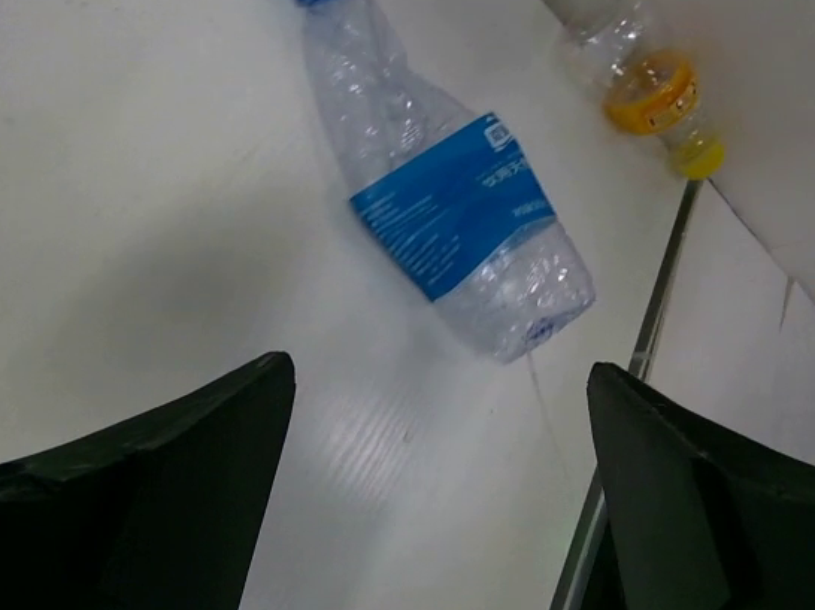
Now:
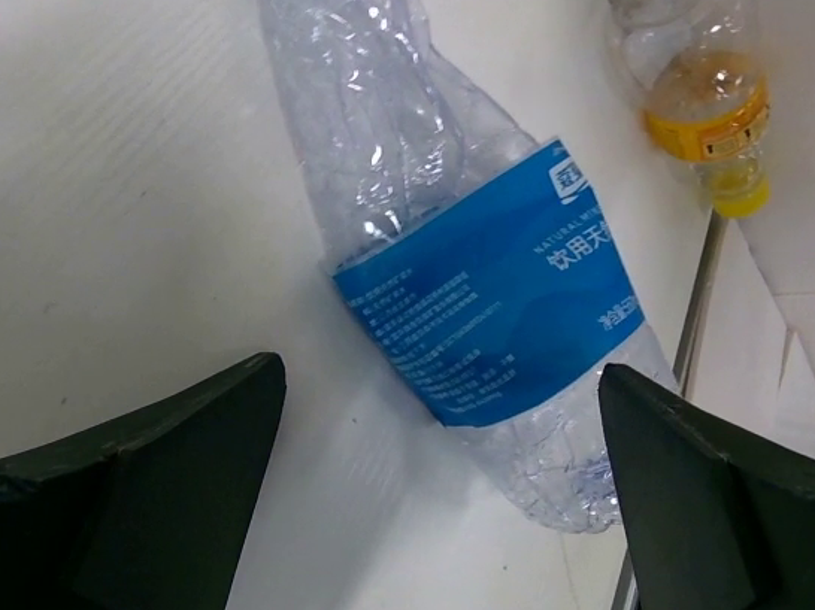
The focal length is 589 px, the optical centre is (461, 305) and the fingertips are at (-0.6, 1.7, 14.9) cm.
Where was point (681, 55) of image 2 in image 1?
[621, 58]
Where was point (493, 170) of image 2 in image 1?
[446, 134]
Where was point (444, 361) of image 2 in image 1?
[417, 244]
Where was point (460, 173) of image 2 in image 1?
[426, 137]
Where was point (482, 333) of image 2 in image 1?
[440, 224]
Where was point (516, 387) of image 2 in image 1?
[461, 256]
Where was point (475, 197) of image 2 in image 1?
[434, 149]
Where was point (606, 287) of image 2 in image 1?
[520, 194]
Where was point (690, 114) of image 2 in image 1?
[632, 98]
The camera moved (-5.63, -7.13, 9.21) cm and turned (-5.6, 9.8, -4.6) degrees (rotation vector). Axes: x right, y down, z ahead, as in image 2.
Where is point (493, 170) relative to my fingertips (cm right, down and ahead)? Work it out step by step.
In image 1: (446, 134)
Lens distortion: small
Without the rotation = (446, 134) rotated by (5.6, -9.8, 4.6) degrees = (359, 61)
Parallax in x = 359 − 493 = -134 px
Pixels from centre = 359 − 461 = -102 px
Depth = (focal length × move right − pixels from centre × move ahead) ÷ parallax = (589 × (-5.63) − (-102) × 9.21) ÷ (-134) = (-3316.07 − (-939.42)) ÷ (-134) = -2376.65 ÷ (-134) = 17.7 cm
Right of the camera = (x − centre x) × depth ÷ focal length = (493 − 461) × 17.7 ÷ 589 = 1.0 cm
Down from the camera = (y − centre y) × depth ÷ focal length = (170 − 305) × 17.7 ÷ 589 = -4.1 cm
From the fingertips = (right, down, depth) − fingertips = (1.0, -4.1, 17.7) − (-0.6, 1.7, 14.9) = (1.6, -5.8, 2.8) cm
Between the fingers? no
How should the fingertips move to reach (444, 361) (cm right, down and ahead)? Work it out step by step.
In image 1: (417, 244)
Lens distortion: small
Without the rotation = (417, 244) rotated by (5.6, -9.8, 4.6) degrees = (320, 175)
Parallax in y = 175 − 361 = -186 px
Pixels from centre = 175 − 305 = -130 px
Depth = (focal length × move down − pixels from centre × move ahead) ÷ parallax = (589 × (-7.13) − (-130) × 9.21) ÷ (-186) = (-4199.57 − (-1197.3)) ÷ (-186) = -3002.27 ÷ (-186) = 16.1 cm
Right of the camera = (x − centre x) × depth ÷ focal length = (444 − 461) × 16.1 ÷ 589 = -0.5 cm
Down from the camera = (y − centre y) × depth ÷ focal length = (361 − 305) × 16.1 ÷ 589 = 1.5 cm
From the fingertips = (right, down, depth) − fingertips = (-0.5, 1.5, 16.1) − (-0.6, 1.7, 14.9) = (0.1, -0.2, 1.2) cm
Between the fingers? maybe
